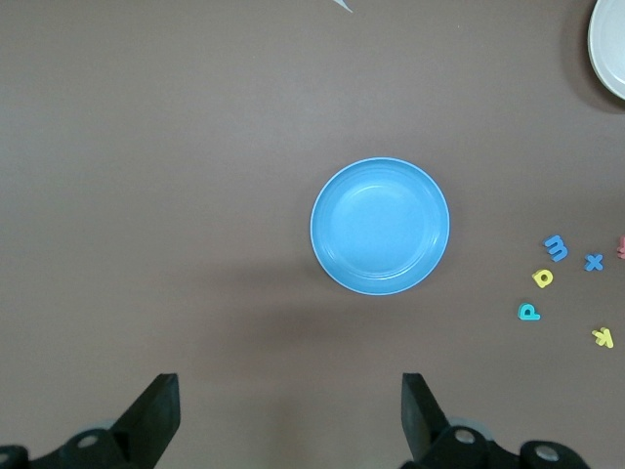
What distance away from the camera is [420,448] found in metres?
0.123

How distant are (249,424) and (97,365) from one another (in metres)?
0.260

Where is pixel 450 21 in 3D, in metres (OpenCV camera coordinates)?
(0.185, -0.299, 0.514)

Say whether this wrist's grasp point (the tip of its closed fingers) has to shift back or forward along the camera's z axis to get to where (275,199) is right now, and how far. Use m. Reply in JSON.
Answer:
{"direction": "forward", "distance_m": 0.390}

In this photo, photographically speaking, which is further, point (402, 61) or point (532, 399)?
point (532, 399)

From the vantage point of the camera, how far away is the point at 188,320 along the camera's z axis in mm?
583

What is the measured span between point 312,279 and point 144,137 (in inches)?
12.62

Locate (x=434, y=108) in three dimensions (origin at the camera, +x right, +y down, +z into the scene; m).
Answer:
(0.168, -0.183, 0.533)

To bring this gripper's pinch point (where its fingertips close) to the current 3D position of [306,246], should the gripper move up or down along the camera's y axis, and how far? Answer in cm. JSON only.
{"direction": "up", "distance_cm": 5.1}

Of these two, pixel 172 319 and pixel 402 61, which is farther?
pixel 172 319

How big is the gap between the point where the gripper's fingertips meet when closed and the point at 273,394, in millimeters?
479

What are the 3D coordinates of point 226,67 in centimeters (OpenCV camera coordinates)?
(-12.5, -23.8, 52.4)

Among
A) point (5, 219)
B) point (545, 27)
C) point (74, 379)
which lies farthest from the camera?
point (74, 379)

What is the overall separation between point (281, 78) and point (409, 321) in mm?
405

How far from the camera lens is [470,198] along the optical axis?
1.812 feet

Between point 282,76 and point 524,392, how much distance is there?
611 millimetres

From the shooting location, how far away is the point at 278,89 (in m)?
0.529

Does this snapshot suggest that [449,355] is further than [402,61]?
Yes

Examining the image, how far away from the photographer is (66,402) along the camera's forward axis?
0.605m

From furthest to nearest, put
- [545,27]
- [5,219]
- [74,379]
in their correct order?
[74,379] → [5,219] → [545,27]

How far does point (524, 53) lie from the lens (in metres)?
0.520

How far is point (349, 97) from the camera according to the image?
0.530m

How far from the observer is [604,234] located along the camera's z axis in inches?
22.05

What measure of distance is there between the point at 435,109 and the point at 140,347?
0.570 meters

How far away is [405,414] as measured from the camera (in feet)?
0.474

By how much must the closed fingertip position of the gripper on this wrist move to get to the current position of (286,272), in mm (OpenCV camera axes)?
(-33, -12, 407)

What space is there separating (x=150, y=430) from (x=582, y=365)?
2.241 feet
